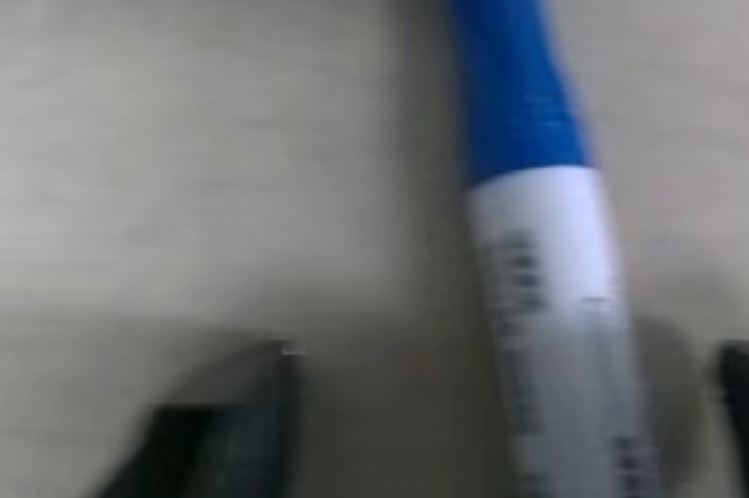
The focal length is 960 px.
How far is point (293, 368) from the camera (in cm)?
10.2
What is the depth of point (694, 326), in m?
0.108
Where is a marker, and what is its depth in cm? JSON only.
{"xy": [560, 385], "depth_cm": 9.4}
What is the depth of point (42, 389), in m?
0.101
